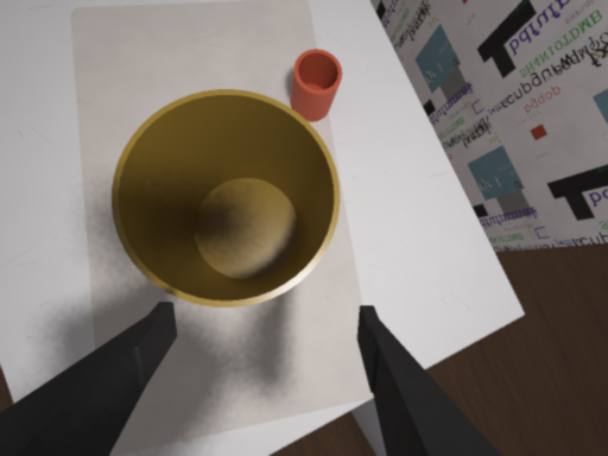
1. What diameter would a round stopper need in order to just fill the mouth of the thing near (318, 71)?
40 millimeters
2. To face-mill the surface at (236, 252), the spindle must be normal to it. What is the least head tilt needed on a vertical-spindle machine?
0°
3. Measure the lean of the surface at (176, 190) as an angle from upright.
4°
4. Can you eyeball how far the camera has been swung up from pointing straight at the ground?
10°
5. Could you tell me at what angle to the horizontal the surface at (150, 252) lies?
89°
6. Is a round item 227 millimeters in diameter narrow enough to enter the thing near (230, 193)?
no
